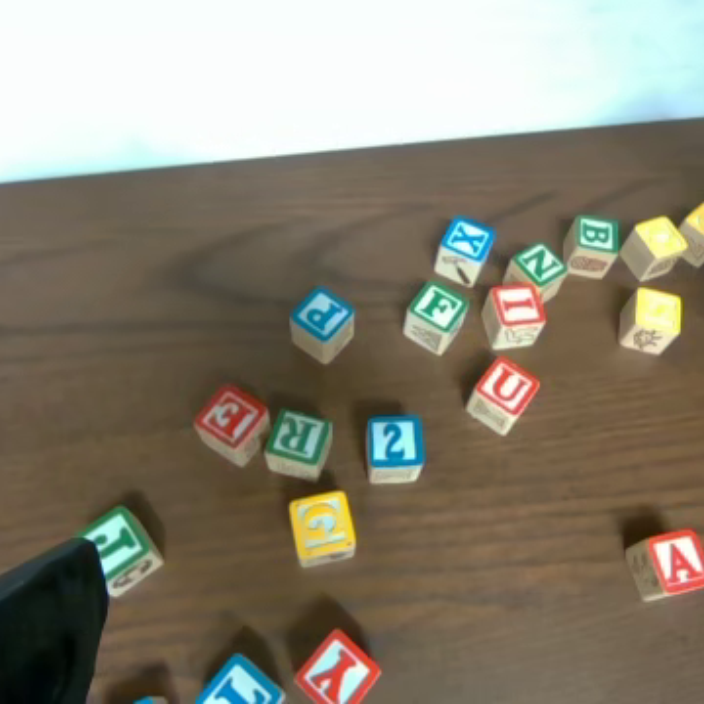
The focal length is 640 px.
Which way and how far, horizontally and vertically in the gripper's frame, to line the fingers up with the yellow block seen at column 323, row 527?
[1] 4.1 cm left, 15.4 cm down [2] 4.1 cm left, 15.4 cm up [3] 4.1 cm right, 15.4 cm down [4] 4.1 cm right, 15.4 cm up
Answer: 1
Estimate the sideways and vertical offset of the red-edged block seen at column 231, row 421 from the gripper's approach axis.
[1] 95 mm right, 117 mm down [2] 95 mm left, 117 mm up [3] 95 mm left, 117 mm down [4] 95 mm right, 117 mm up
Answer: 3
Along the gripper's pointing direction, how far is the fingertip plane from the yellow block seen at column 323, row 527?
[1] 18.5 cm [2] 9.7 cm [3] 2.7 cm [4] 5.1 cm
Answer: 1
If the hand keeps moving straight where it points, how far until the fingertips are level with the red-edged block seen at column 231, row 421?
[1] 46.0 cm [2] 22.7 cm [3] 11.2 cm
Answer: 2
